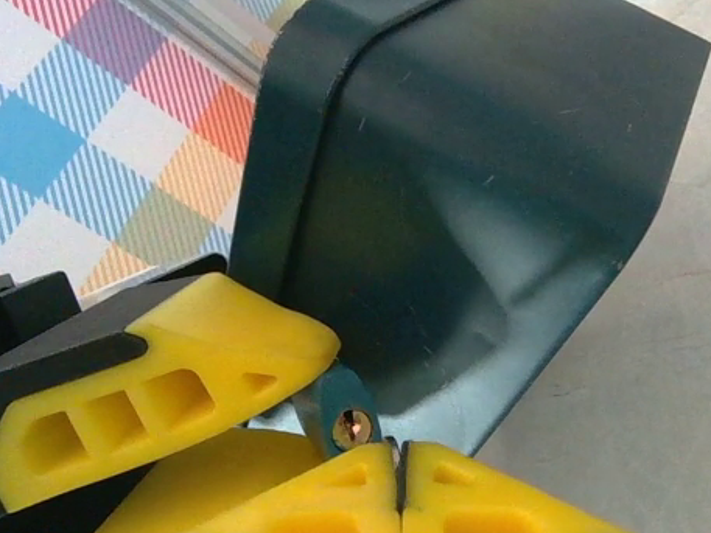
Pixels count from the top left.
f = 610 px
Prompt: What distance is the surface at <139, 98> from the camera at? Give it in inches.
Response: Approximately 29.8 in.

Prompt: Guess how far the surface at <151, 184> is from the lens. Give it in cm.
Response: Approximately 75.0 cm.

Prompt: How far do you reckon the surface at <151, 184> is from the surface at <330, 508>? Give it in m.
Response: Approximately 0.731 m.

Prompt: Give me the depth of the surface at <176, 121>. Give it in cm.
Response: Approximately 77.5 cm.

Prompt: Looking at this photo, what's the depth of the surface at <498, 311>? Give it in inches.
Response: Approximately 4.4 in.

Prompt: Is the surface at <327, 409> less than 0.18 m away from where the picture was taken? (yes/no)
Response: Yes.

